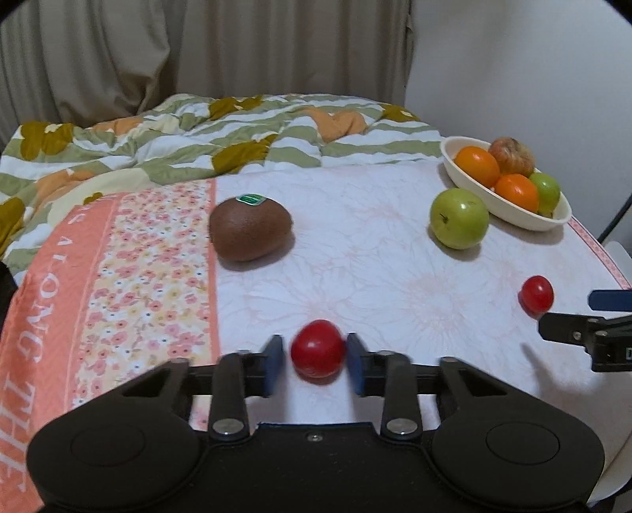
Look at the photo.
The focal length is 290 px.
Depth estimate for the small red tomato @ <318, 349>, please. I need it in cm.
The small red tomato @ <318, 349> sits about 14.3cm away.

